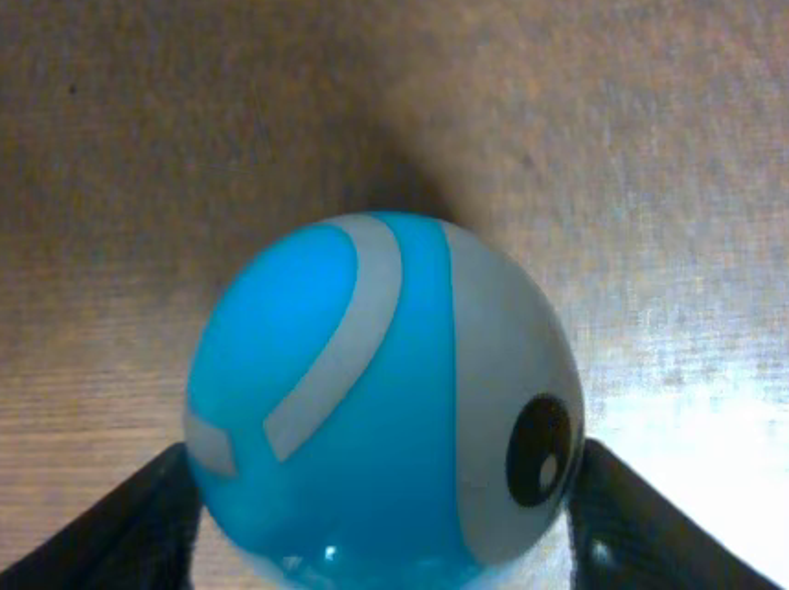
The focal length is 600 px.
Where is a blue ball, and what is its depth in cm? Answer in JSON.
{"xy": [385, 405], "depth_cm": 6.7}
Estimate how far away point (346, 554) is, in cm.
6.7
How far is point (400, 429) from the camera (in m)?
0.07
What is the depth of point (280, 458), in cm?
6.9
